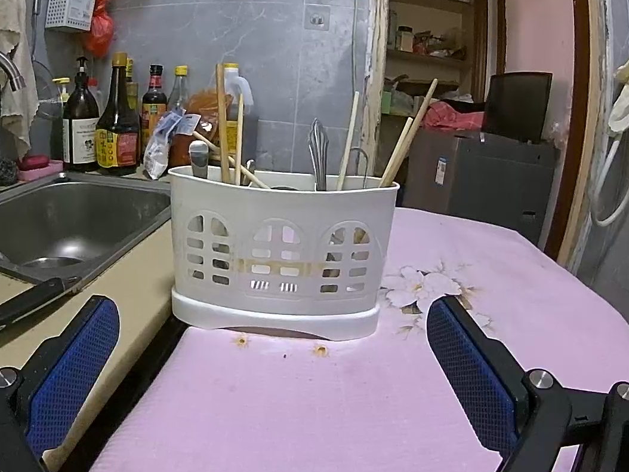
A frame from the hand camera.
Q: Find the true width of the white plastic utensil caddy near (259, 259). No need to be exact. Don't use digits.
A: Seventeen centimetres
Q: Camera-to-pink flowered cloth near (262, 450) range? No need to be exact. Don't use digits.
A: Eighteen centimetres
